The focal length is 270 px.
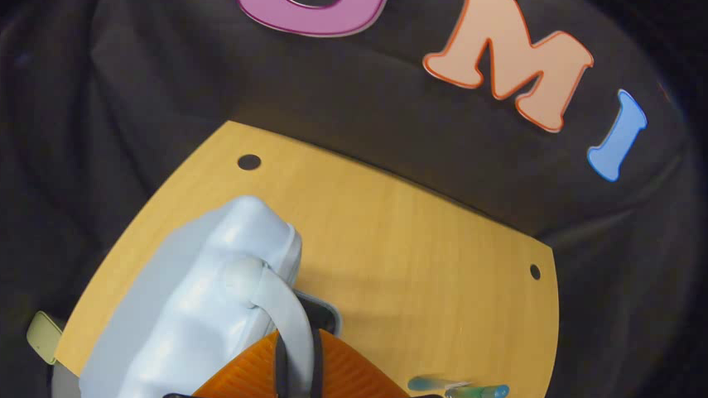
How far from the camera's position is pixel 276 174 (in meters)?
0.573

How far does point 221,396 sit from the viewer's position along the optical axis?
61mm

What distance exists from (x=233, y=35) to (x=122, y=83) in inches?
15.19

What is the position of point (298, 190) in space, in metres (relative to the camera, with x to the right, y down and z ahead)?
(-0.118, -0.021, 0.556)

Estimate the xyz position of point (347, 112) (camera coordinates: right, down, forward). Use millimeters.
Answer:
(-8, -222, 575)

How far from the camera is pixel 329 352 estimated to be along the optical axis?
0.104 metres

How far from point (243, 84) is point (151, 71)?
29.1 cm

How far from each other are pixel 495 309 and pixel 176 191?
2.493ft

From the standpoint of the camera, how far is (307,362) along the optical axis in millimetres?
98

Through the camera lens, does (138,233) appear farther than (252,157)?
No

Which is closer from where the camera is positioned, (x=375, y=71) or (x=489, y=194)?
(x=375, y=71)

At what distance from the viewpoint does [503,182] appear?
615 millimetres

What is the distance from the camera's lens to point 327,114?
1.914 ft

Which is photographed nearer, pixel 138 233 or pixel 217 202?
pixel 138 233

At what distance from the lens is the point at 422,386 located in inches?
12.13

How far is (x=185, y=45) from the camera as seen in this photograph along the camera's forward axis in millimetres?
452

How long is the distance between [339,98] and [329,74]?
68mm

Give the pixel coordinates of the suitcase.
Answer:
(190, 313)
